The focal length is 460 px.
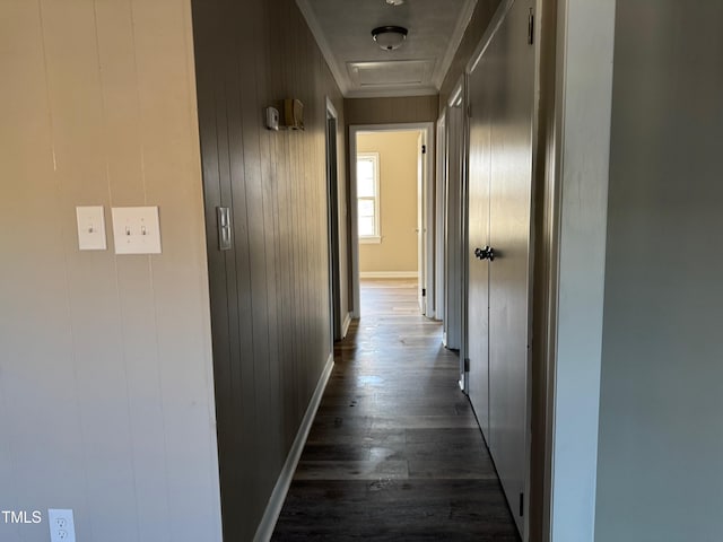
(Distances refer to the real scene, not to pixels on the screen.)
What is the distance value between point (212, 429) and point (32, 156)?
2.91 ft

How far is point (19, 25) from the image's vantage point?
3.89 feet

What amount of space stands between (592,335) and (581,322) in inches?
2.0

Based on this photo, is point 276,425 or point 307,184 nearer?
point 276,425

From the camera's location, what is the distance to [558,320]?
50.3 inches

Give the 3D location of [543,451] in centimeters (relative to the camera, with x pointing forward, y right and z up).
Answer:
(144, 57, -57)

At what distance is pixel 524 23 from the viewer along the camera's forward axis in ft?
5.23

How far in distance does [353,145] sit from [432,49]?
156 centimetres

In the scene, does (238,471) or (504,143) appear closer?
(238,471)

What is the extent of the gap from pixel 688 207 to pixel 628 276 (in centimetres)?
24

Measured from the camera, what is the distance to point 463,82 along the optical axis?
2934 mm

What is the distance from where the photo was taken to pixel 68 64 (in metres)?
1.19

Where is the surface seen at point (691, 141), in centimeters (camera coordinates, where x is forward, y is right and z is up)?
(123, 89, 35)

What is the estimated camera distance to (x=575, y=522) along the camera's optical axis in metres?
1.34

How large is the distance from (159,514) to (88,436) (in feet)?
1.01

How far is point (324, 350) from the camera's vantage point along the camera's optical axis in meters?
3.33

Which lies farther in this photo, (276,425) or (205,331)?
(276,425)

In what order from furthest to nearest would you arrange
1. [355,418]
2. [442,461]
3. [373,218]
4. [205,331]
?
[373,218] > [355,418] > [442,461] > [205,331]

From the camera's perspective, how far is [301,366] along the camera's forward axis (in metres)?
2.46

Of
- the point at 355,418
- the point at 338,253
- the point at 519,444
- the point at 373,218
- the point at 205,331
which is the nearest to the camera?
the point at 205,331

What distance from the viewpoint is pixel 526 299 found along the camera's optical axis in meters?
1.61

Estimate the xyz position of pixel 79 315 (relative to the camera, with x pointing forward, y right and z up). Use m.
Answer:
(1.28, -0.79, -0.12)

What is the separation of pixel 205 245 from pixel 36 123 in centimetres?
55
